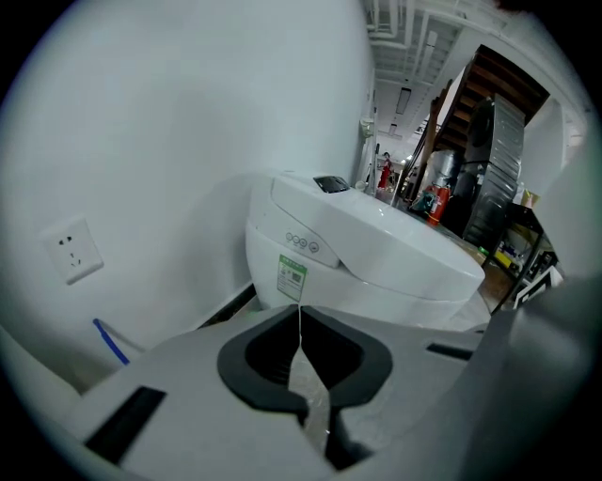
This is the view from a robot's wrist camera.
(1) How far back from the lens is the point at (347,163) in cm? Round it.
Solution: 134 centimetres
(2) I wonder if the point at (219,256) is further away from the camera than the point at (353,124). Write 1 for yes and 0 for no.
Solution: 0
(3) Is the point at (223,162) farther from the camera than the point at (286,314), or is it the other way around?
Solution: the point at (223,162)
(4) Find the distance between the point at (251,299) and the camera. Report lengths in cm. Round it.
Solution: 55 centimetres
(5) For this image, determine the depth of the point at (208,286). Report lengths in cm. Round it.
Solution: 35 centimetres
